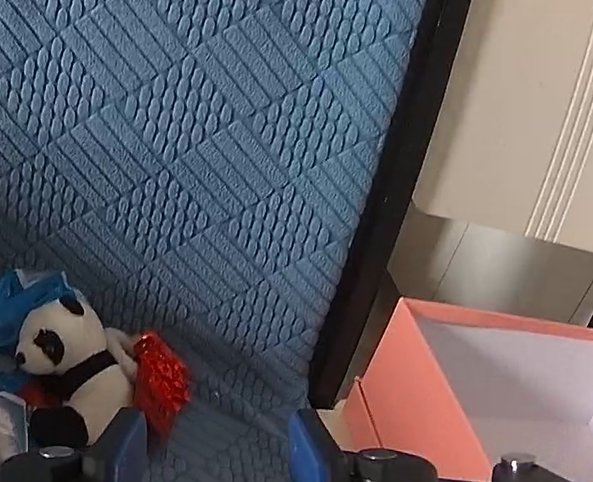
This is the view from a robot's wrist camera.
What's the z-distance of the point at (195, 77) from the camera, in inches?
16.7 inches
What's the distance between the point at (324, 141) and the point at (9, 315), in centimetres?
25.3 centimetres
